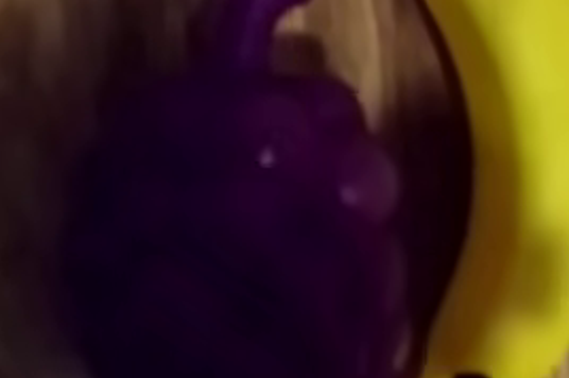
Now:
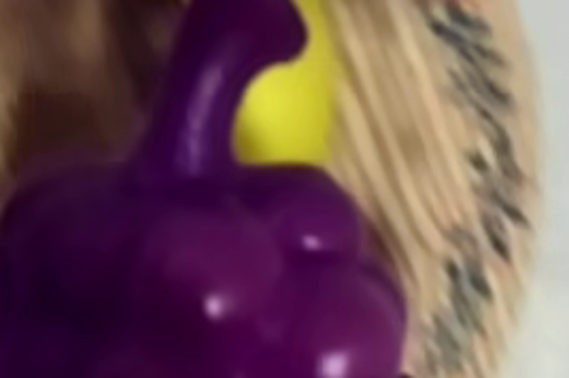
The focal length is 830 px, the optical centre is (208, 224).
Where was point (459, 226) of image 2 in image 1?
out of view
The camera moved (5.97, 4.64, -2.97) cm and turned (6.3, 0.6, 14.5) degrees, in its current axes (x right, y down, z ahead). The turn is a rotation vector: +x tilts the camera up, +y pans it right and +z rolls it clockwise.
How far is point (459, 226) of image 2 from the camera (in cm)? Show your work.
Match in image 1: out of view, so can't triangulate
Depth by eye ≈ 23.2 cm
